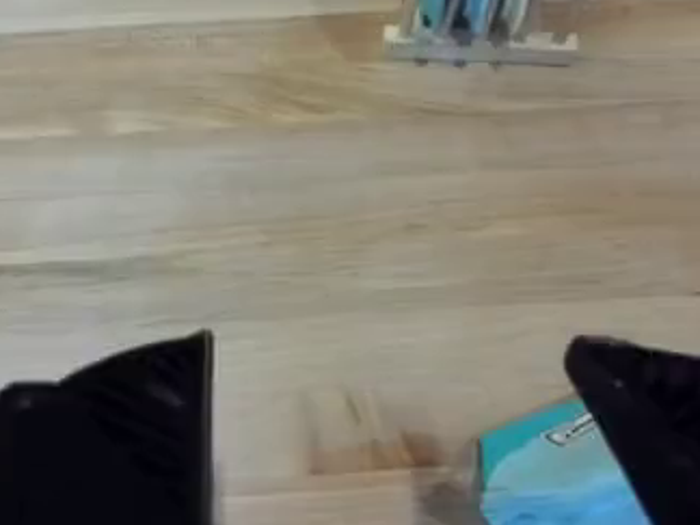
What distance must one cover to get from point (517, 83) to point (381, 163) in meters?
0.114

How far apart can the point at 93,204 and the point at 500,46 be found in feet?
0.944

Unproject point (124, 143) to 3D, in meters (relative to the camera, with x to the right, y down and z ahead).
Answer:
(-0.147, -0.078, 0.500)

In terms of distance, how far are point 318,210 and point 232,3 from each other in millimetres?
180

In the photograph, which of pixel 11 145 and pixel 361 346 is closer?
pixel 361 346

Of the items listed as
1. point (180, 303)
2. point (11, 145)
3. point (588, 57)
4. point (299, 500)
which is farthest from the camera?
point (588, 57)

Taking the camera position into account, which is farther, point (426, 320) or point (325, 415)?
point (426, 320)

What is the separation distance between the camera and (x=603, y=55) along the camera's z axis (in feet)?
1.895

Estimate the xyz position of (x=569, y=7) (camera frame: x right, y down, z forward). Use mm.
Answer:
(150, -179, 596)

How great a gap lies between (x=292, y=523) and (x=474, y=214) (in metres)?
0.220

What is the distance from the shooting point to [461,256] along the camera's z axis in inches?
19.43

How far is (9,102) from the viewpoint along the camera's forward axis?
503 mm

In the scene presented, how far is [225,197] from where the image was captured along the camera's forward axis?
0.491 meters

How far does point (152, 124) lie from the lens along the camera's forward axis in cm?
50.9

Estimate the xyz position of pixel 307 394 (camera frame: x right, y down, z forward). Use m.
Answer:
(-0.024, 0.074, 0.441)

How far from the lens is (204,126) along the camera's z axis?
513mm

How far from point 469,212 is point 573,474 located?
7.19 inches

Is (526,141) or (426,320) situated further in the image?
(526,141)

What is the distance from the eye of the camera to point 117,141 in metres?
0.500

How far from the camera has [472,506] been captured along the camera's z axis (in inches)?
16.78

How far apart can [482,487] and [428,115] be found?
0.792 ft

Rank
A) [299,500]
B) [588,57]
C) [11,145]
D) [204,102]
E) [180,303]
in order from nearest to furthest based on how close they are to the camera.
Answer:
[299,500]
[180,303]
[11,145]
[204,102]
[588,57]

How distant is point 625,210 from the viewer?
1.714 feet
